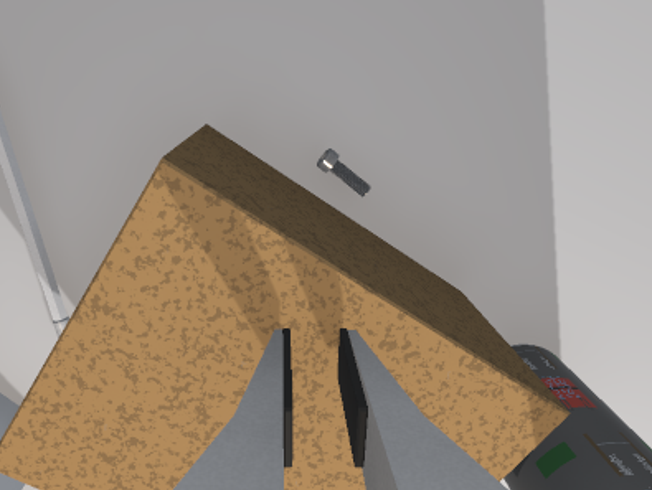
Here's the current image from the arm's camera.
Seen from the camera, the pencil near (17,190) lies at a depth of 19.0 centimeters.
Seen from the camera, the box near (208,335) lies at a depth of 12.9 centimeters.
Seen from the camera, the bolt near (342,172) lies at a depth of 20.4 centimeters.
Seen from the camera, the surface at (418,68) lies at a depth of 20.1 centimeters.
